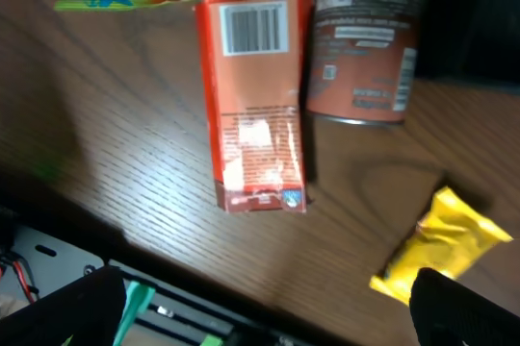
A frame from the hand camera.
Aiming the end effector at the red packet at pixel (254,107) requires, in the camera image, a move up.
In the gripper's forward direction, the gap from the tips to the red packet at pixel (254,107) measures 13 centimetres.
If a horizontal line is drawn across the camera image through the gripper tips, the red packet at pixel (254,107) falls above it.
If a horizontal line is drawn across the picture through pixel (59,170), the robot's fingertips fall below it.
